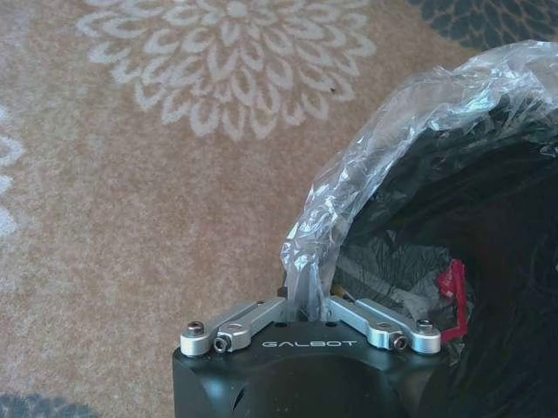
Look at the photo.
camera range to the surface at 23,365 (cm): 39
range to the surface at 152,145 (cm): 47
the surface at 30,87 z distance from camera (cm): 46
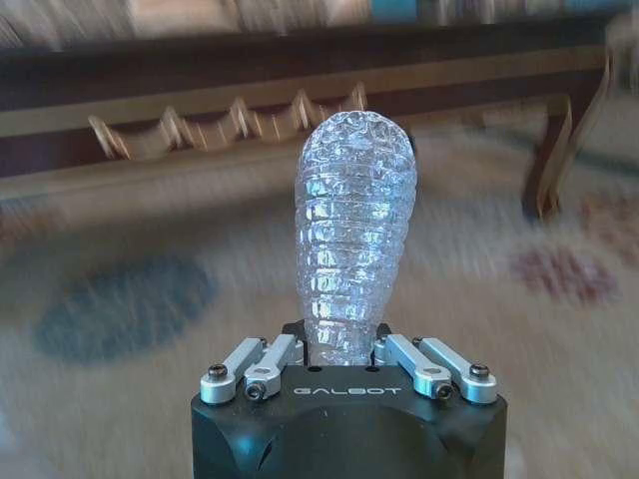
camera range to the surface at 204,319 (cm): 82
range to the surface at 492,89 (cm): 80
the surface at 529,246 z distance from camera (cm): 100
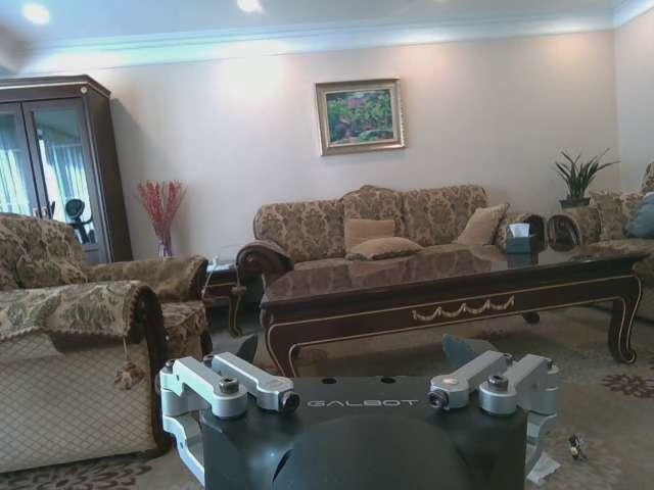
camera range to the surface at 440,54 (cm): 381
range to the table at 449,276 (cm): 169
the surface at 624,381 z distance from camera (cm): 168
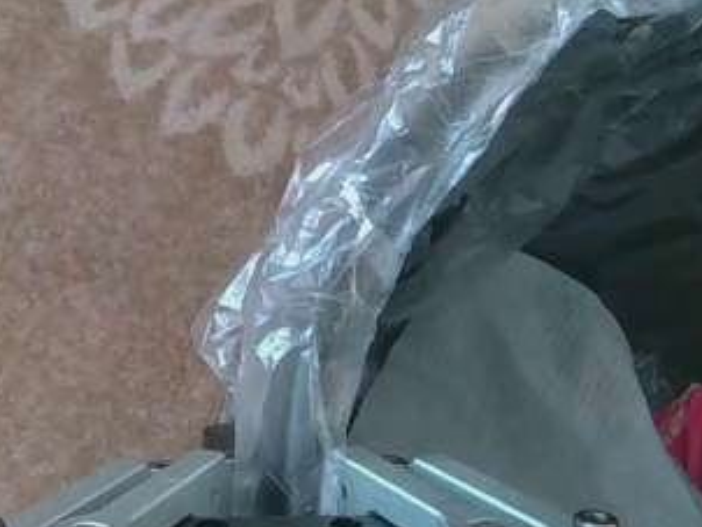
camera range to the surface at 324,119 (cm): 59
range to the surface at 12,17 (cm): 54
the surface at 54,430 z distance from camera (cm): 48
